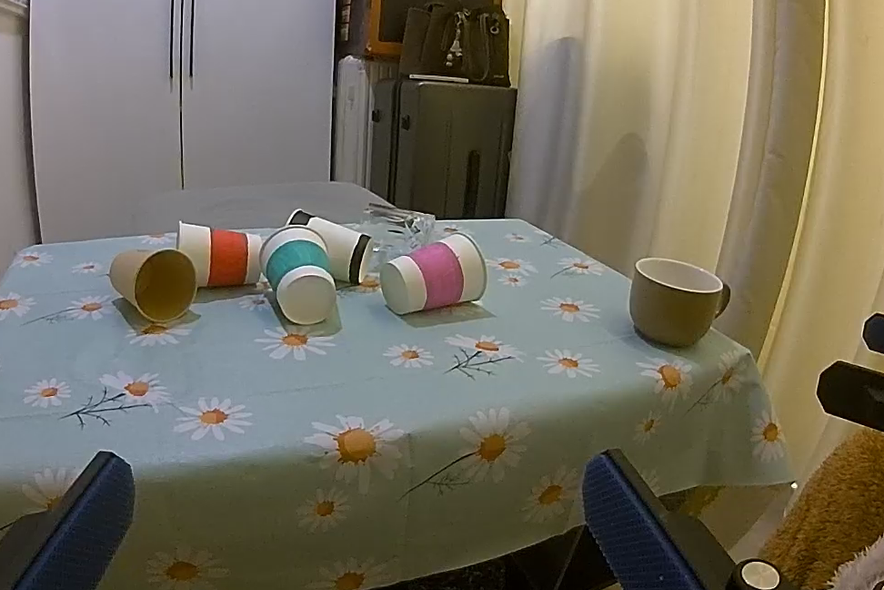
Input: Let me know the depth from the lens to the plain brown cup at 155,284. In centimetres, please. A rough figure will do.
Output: 51 centimetres
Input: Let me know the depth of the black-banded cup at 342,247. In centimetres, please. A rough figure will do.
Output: 61 centimetres
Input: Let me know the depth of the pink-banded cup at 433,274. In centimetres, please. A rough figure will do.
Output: 54 centimetres
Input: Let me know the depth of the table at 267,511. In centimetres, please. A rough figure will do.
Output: 36 centimetres
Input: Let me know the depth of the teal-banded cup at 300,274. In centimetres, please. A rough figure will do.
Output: 51 centimetres
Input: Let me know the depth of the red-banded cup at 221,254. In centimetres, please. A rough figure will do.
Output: 57 centimetres
